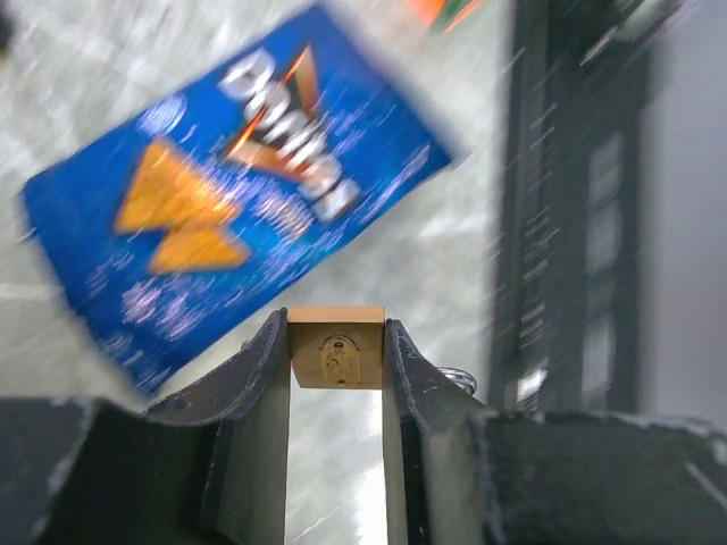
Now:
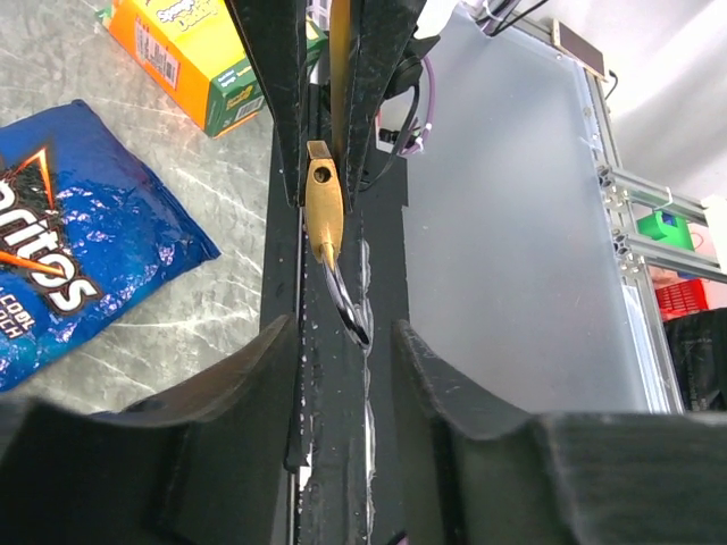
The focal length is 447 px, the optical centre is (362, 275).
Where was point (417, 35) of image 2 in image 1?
out of view
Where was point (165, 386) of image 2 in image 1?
[406, 288]
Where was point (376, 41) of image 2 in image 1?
moved
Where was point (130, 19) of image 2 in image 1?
out of view
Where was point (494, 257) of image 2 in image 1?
out of view
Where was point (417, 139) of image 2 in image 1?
[670, 13]
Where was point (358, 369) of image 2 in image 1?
[584, 284]
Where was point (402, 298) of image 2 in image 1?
[636, 210]
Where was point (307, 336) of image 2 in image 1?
[534, 247]
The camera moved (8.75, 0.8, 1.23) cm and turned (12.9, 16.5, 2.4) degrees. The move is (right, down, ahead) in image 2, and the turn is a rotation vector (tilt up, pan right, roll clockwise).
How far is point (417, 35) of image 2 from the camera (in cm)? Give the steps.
In image 1: out of view, so can't triangulate
Depth by eye ≈ 37.9 cm
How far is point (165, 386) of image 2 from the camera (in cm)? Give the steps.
In image 1: (406, 288)
Lens distortion: small
With the camera's turn undone = (406, 288) rotated by (-12.9, -16.5, -2.4) degrees = (278, 394)
Shift in x = 278 − 165 = 113 px
Pixels from centre = 278 − 362 = -84 px
Depth = (focal length × move right − pixels from centre × move ahead) / shift = (447 × 8.75 − (-84) × 1.23) / 113 = (3911.25 − (-103.32)) / 113 = 4014.57 / 113 = 35.5 cm
